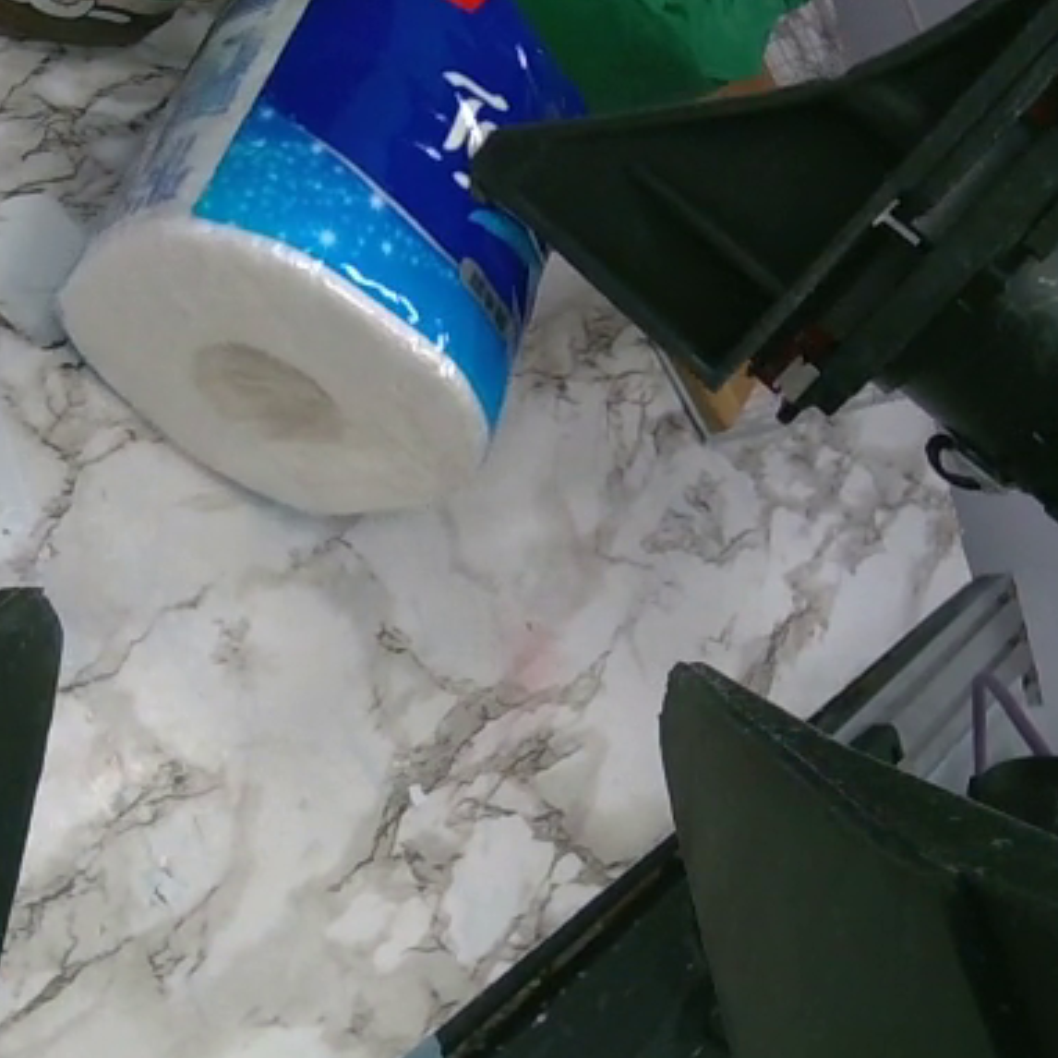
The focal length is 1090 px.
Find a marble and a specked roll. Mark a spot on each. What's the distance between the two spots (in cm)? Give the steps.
Marble: at (350, 754), depth: about 33.7 cm
Specked roll: at (294, 292), depth: about 22.9 cm
Offset in the image plane: about 11.8 cm
Depth offset = 33.7 - 22.9 = 10.8 cm
Distance = sqrt(offset in the image plane^2 + depth offset^2) = sqrt(11.8^2 + 10.8^2) = 16.0 cm
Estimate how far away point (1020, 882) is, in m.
0.07
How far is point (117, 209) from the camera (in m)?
0.25
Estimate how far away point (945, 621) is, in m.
0.65
